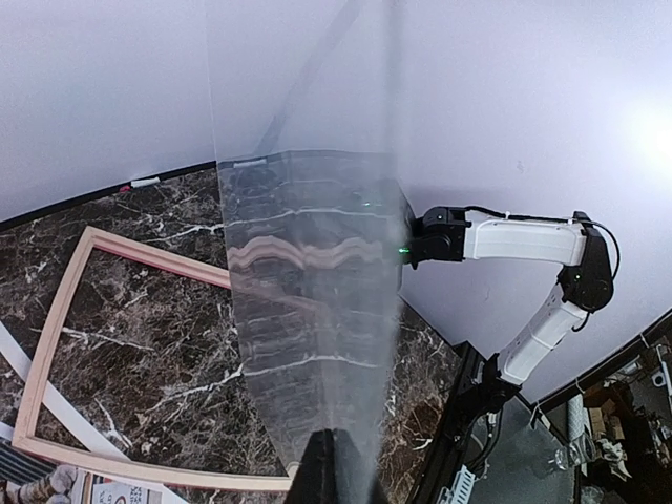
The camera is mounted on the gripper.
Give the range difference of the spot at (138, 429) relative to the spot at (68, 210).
approximately -0.127 metres
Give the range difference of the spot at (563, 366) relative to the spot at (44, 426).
approximately 0.451 metres
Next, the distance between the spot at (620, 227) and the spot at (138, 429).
approximately 0.906 metres
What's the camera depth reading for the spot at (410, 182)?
approximately 0.795 metres
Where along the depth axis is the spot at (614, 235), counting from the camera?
approximately 0.591 metres
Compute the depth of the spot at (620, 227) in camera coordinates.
approximately 0.580 metres
